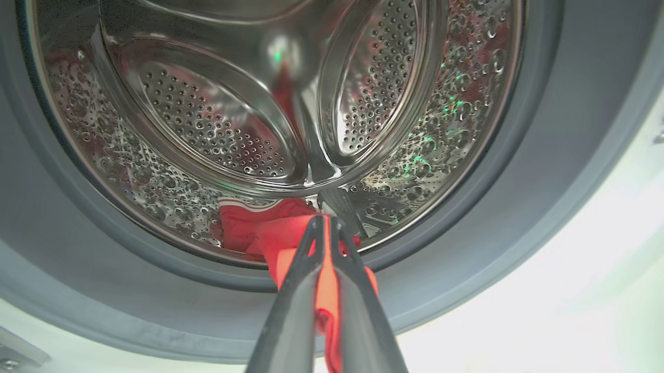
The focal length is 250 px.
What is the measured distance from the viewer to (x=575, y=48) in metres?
0.11

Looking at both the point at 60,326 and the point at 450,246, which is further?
the point at 450,246

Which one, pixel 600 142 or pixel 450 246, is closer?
pixel 600 142

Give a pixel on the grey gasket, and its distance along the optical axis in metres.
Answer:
(78,228), 0.133 metres

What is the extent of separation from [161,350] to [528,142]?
9.41 inches

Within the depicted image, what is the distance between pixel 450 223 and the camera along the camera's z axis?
7.02 inches

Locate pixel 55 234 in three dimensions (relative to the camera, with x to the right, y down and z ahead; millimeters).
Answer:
(-137, 18, 118)

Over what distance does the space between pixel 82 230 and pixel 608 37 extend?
27.2 centimetres

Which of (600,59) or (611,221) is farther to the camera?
(611,221)

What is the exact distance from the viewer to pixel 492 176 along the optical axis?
164 millimetres

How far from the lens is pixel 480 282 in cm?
15.6

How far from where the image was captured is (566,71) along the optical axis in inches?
4.70

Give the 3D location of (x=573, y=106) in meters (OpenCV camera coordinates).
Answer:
(0.120, -0.046, 0.121)

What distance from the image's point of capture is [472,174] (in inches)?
6.88

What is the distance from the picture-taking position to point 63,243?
120 mm

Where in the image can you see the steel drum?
(218,129)

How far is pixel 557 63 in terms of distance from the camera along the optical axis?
122 millimetres

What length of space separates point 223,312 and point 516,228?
0.18 metres

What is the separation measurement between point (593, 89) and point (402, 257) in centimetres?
14.0
